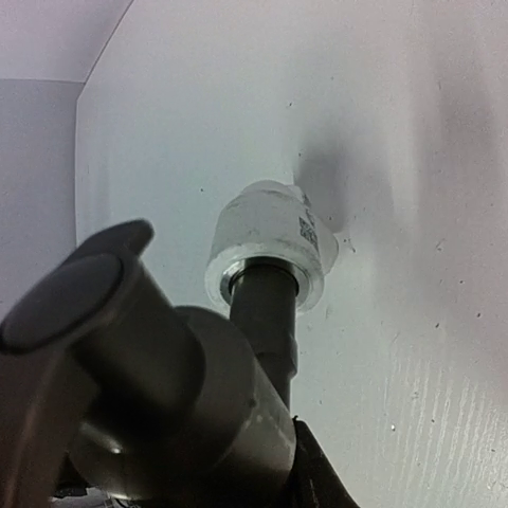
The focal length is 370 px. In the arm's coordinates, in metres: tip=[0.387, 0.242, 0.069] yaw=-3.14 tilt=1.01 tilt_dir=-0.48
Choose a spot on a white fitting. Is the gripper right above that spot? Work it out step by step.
White fitting: at (269, 221)
Going straight down, the gripper lands at: (394, 374)
Offset right in the image ≈ -0.015 m
Offset up in the image ≈ 0.060 m
Image right, in the arm's axes = (cos(yaw), sin(yaw)) = (cos(-3.14), sin(-3.14)) = (-1.000, -0.002)
Image up, in the arm's axes = (-sin(yaw), cos(yaw)) = (0.002, -1.000)
Move = offset right × image right + offset up × image up = -0.015 × (-1.000, -0.002) + 0.060 × (0.002, -1.000) = (0.015, -0.060) m
New position = tip + move = (0.387, 0.242) + (0.015, -0.060) = (0.402, 0.182) m
Distance to move = √(0.015² + (-0.060)²) = 0.062 m
Lined up (within 0.02 m)? 0.062 ≥ 0.02, so no
